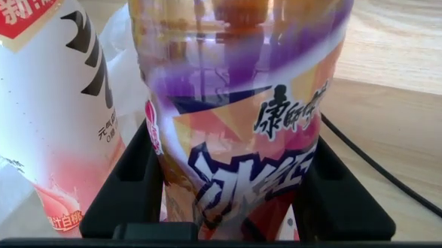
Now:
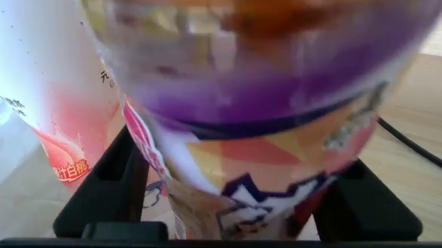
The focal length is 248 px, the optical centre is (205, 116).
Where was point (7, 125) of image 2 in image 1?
[5, 168]
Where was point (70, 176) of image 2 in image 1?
[64, 226]
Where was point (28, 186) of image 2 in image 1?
[23, 228]
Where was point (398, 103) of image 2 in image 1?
[391, 143]
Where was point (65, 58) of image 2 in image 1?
[64, 124]
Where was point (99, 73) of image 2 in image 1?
[97, 131]
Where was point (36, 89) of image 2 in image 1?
[36, 151]
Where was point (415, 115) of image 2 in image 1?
[407, 156]
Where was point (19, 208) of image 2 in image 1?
out of view
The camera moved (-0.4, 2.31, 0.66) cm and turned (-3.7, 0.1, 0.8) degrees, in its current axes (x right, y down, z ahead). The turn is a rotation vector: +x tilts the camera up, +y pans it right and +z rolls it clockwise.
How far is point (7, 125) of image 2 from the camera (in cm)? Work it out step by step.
Same point in image 1: (5, 168)
Lens distortion: small
With the camera's turn undone = (5, 168) rotated by (3.7, -0.1, -0.8) degrees = (7, 154)
Disparity in y = 154 − 125 = 29 px
Pixels from centre = 154 − 116 = 38 px
Depth = (focal length × move down − pixels from centre × move ahead) / disparity = (248 × 2.31 − 38 × 0.66) / 29 = (572.88 − 25.08) / 29 = 547.8 / 29 = 18.9 cm
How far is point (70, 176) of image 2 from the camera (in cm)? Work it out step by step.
Same point in image 1: (64, 226)
Lens distortion: small
With the camera's turn undone = (64, 226) rotated by (3.7, -0.1, -0.8) degrees = (69, 209)
Disparity in y = 209 − 176 = 33 px
Pixels from centre = 209 − 116 = 93 px
Depth = (focal length × move down − pixels from centre × move ahead) / disparity = (248 × 2.31 − 93 × 0.66) / 33 = (572.88 − 61.38) / 33 = 511.5 / 33 = 15.5 cm
